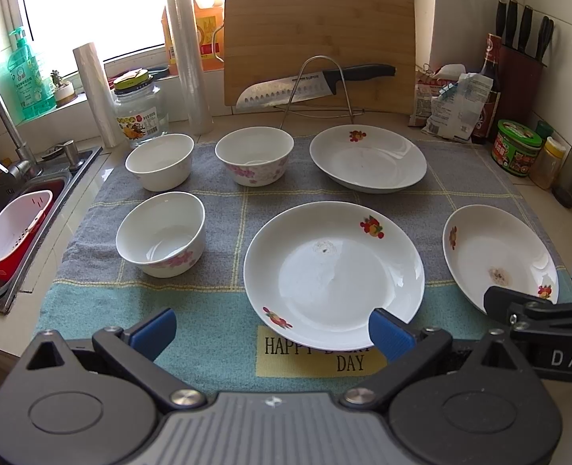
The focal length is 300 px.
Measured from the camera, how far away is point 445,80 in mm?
500

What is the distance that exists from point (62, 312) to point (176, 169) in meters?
0.255

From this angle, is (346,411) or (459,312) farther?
(459,312)

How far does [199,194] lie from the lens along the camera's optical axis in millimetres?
416

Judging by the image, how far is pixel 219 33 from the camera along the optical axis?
473 millimetres

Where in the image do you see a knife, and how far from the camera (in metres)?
(312,84), 0.480 metres

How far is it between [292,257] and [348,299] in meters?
0.078

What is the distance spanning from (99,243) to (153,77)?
0.387 metres

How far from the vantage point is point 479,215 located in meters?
0.343

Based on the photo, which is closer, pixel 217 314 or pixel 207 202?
pixel 217 314

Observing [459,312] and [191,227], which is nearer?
[459,312]

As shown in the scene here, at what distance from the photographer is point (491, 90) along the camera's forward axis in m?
0.437

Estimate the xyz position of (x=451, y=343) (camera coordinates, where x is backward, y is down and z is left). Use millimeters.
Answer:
(-84, 37, -57)

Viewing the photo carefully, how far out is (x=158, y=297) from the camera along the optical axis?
1.004 ft

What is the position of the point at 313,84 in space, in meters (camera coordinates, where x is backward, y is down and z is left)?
(-0.480, -0.262, -0.051)

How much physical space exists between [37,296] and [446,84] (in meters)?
0.824

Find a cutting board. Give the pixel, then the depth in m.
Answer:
(318, 44), 0.453 m

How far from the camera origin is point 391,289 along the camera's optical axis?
0.969ft

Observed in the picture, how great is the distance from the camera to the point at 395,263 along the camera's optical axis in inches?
12.28
